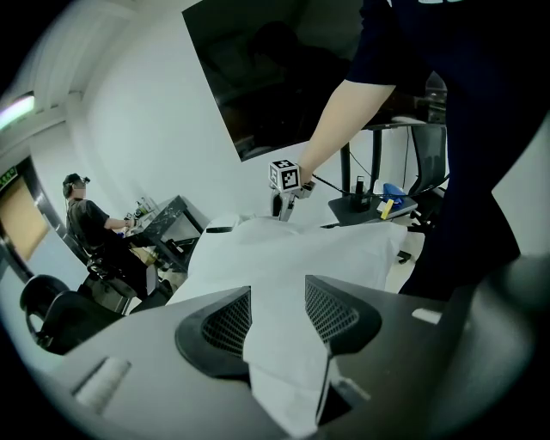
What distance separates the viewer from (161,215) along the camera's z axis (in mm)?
852

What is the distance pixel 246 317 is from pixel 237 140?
504 mm

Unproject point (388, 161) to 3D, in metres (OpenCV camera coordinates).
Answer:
(0.872, -0.439, 0.783)

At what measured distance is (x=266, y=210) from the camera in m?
1.159

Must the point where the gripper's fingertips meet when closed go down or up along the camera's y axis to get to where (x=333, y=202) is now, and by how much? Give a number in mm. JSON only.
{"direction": "up", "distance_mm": 138}

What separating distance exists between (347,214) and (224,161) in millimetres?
890

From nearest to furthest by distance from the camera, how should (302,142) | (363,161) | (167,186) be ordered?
(302,142) → (363,161) → (167,186)

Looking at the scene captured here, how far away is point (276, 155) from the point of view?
2.809 feet

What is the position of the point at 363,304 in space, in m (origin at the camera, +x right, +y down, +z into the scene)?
(0.047, 0.047, 0.054)

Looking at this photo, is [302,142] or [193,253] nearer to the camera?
[302,142]

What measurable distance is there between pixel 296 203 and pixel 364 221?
0.618m

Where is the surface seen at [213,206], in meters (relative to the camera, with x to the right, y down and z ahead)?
(-0.590, -0.100, 1.152)

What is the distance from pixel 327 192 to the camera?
3.308ft

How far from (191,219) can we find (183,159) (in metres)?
0.616

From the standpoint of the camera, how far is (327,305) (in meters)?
0.075

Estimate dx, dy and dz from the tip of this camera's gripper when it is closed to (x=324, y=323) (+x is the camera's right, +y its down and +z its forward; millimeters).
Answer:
(28, 26, -32)

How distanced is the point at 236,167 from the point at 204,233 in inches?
25.54

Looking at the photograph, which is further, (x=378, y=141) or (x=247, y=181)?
(x=247, y=181)

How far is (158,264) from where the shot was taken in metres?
1.247

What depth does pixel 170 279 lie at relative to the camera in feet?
4.472

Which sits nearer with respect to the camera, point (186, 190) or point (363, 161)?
point (363, 161)

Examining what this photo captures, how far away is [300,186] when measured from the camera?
0.374 metres

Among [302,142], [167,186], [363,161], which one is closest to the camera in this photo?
[302,142]

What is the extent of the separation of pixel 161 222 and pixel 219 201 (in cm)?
52.6

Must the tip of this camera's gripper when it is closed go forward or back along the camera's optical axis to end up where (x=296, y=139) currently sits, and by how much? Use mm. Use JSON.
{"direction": "forward", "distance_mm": 312}

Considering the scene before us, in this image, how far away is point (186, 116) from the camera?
0.667 meters

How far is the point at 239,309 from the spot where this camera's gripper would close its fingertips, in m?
0.047
